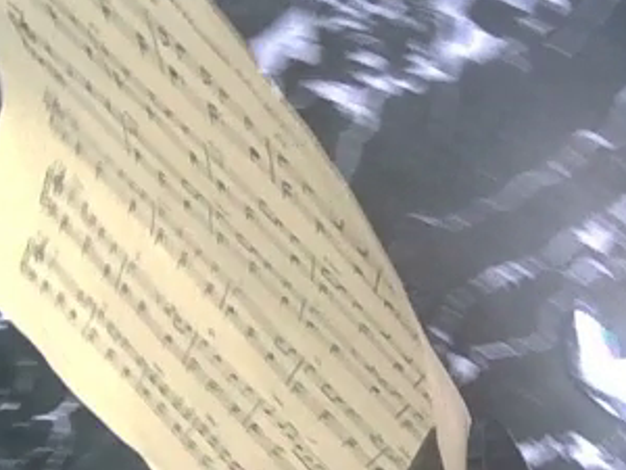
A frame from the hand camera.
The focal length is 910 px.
(1) How far does the point at (61, 416) lie from the point of view of this shot?
A. 26.7cm B. 37.4cm C. 52.3cm D. 19.1cm
Solution: B
(2) Depth reading at the point at (543, 78)?
A. 252.1cm B. 128.8cm C. 65.8cm D. 33.6cm
Solution: D
(3) What's the range from the camera to the point at (574, 216)?
A. 49.1cm B. 32.9cm
Solution: B
(4) 16cm — is the point at (520, 115) closer than that to the camera?
A. Yes B. No
Solution: B
(5) How far apart, point to point, are the point at (399, 38) and the point at (587, 155)?
A. 3.8cm B. 18.4cm C. 40.1cm D. 8.4cm
Solution: D
